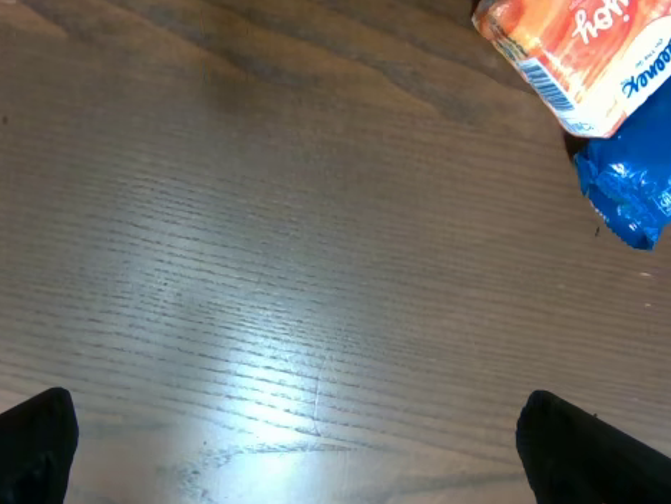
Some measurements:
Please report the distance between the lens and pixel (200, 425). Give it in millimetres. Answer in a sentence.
Pixel (200, 425) is at a depth of 249 mm.
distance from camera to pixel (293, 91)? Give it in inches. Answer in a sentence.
Pixel (293, 91) sits 8.0 in from the camera.
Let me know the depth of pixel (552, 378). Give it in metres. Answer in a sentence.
Relative to the camera, pixel (552, 378) sits at a depth of 0.271 m.
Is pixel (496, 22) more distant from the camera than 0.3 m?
nope
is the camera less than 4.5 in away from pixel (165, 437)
nope
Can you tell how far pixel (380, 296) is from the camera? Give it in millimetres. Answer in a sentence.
The range from the camera to pixel (380, 296) is 240 mm.
